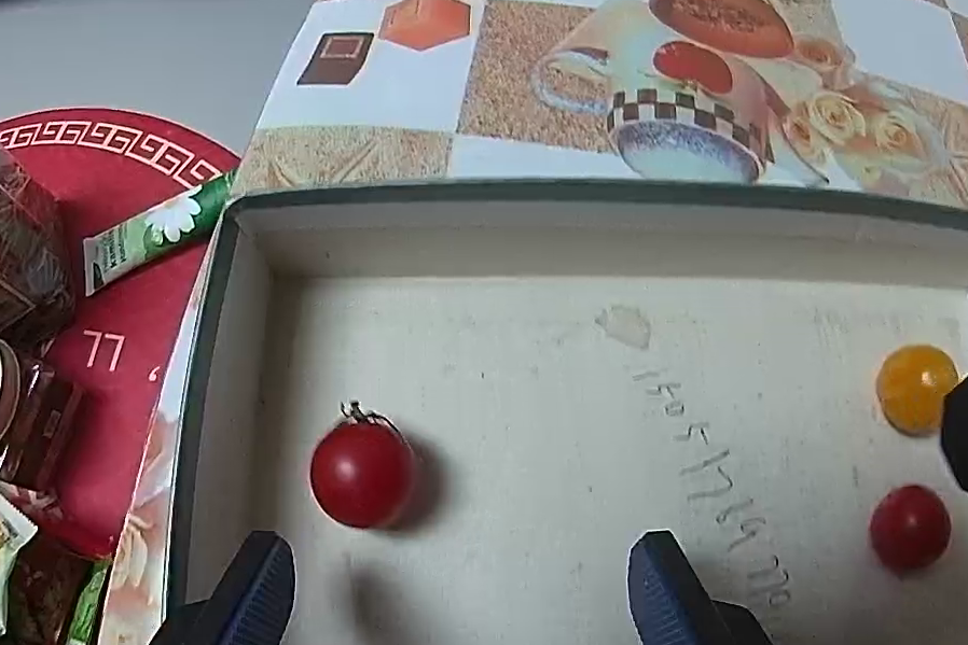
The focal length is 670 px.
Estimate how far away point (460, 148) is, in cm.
17.9
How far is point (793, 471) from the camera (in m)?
0.141
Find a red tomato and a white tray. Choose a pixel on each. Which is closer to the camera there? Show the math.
Red tomato: at (360, 468), depth ≈ 12.7 cm
White tray: at (547, 337), depth ≈ 15.5 cm
Compare the depths: 12.7 < 15.5
Closer to the camera: red tomato
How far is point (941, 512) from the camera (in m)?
0.119
